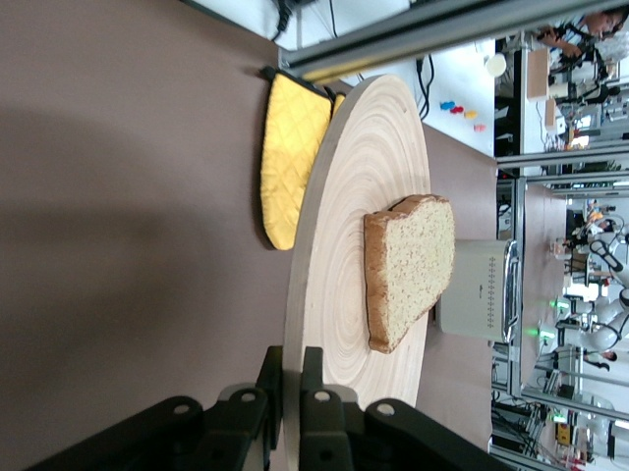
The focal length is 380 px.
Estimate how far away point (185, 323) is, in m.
0.412
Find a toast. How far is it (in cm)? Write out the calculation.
Position in the image: (414, 264)
Edge pixels: (408, 196), (408, 328)
Apparent size = 328 - 196 = 132 px
Physical size ≈ 10.6 cm
Distance = focal length · physical size / apparent size = 380 · 10.6 / 132 = 30.5 cm
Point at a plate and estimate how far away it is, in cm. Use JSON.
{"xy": [349, 195], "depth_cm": 23.5}
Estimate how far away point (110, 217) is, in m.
0.347
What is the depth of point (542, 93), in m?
2.041
